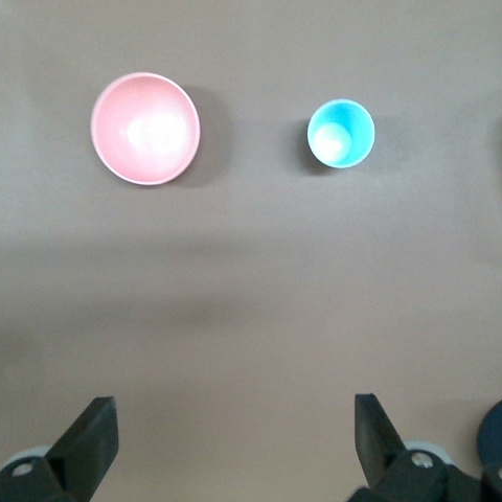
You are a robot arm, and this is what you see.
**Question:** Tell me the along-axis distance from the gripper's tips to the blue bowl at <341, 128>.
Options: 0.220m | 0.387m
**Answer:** 0.387m

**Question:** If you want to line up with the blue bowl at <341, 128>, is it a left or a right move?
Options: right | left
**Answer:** right

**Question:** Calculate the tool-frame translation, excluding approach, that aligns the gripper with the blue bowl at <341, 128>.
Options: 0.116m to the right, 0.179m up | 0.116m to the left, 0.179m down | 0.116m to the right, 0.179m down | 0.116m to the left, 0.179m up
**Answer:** 0.116m to the right, 0.179m up

